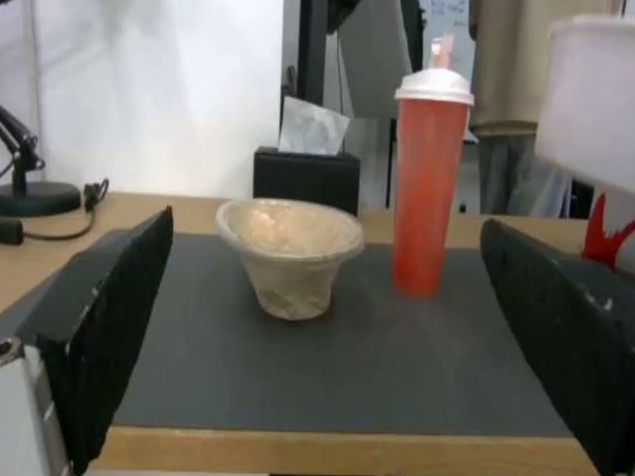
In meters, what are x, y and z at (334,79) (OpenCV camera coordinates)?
(0.113, -0.841, 2.809)

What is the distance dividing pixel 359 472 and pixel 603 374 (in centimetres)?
22.3

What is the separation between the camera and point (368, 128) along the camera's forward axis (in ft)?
9.806

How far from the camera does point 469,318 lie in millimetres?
444

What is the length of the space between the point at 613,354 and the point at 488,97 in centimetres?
142.6

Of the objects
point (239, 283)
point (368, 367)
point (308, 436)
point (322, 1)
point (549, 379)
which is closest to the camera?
point (549, 379)

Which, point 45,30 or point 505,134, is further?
point 505,134

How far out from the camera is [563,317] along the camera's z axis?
99mm

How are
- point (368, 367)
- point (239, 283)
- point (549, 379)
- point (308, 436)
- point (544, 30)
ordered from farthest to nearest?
point (544, 30) → point (239, 283) → point (368, 367) → point (308, 436) → point (549, 379)

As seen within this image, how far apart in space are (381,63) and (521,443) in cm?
180.7

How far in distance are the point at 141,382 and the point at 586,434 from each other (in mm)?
291

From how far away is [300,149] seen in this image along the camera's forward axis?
2.551 ft

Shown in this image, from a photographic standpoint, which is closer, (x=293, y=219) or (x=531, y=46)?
(x=293, y=219)

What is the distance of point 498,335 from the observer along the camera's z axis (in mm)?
416

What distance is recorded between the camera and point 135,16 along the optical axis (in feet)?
2.694

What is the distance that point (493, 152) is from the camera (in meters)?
1.437

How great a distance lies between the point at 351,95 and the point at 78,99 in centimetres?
157.9

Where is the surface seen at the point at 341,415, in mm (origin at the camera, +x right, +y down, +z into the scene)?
(17, 98, 294)

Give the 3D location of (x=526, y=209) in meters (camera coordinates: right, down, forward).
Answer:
(0.681, -0.071, 1.337)

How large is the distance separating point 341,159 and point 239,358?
1.536ft

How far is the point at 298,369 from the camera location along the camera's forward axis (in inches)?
13.20

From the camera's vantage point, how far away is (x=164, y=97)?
2.798ft

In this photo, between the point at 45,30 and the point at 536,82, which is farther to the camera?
the point at 536,82
